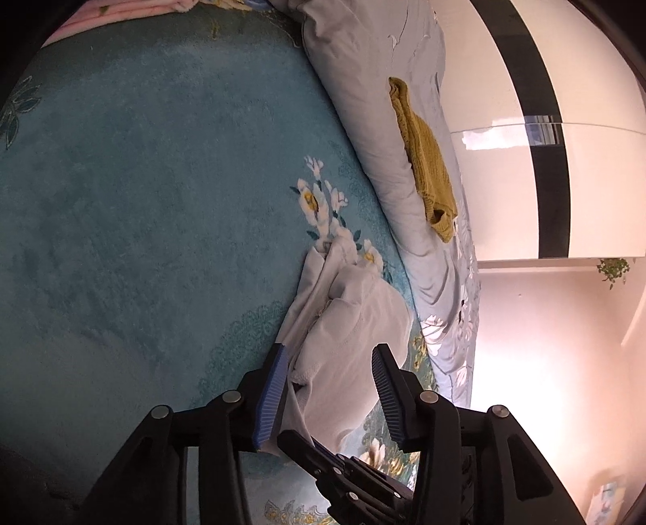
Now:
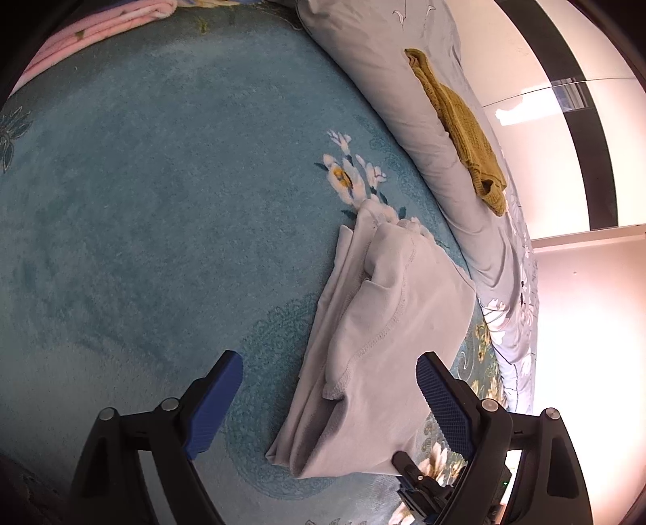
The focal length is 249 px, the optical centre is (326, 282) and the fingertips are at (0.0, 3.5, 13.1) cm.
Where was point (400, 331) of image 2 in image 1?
[359, 341]
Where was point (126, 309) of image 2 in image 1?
[126, 305]
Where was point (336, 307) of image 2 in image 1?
[306, 315]
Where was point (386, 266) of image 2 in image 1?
[353, 290]
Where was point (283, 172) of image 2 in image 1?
[264, 193]
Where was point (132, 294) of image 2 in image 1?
[132, 292]
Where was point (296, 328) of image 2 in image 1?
[263, 329]
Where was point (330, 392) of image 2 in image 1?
[296, 377]
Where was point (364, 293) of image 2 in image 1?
[336, 306]
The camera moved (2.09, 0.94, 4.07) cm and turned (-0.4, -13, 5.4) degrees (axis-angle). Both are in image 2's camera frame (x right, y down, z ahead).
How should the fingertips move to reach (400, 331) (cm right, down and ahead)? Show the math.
Same point in image 1: (359, 341)
Lens distortion: too large to triangulate
Estimated depth ≈ 20.5 cm
Right of the camera ≈ 6.3 cm
Down from the camera ≈ 4.2 cm
Offset = (right, down, depth) - fingertips = (6.3, 4.2, 20.5) - (0.0, 3.5, 13.1) = (6.3, 0.7, 7.4) cm
Between the fingers? no
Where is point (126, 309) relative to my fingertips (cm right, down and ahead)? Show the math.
Same point in image 1: (126, 305)
Lens distortion: significant, but it mostly cancels in the depth
With the camera's turn undone = (126, 305) rotated by (0.4, 13, -5.4) degrees = (208, 314)
Shift in x = 208 - 126 = 82 px
Pixels from centre = 208 - 326 = -118 px
Depth = (focal length · move right - pixels from centre · move ahead) / shift = (249 · 2.09 - (-118) · 4.07) / 82 = (520.41 - (-480.26)) / 82 = 1000.67 / 82 = 12.2 cm
Right of the camera ≈ -13.0 cm
Down from the camera ≈ 1.7 cm
Offset = (right, down, depth) - fingertips = (-13.0, 1.7, 12.2) - (0.0, 3.5, 13.1) = (-13.0, -1.8, -0.9) cm
Between the fingers? no
